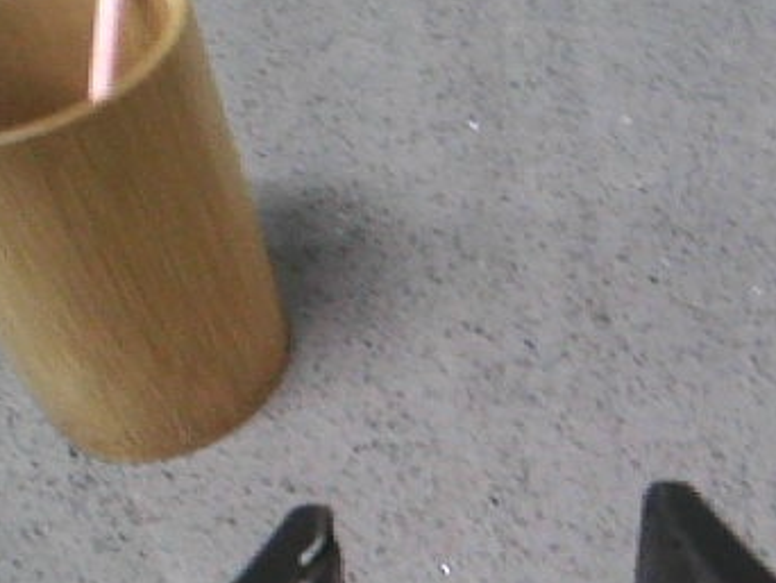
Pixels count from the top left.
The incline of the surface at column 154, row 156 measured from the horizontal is 87°.
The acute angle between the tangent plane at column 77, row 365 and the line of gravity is 2°.
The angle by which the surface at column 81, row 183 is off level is 87°.
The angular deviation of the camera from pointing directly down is 41°.
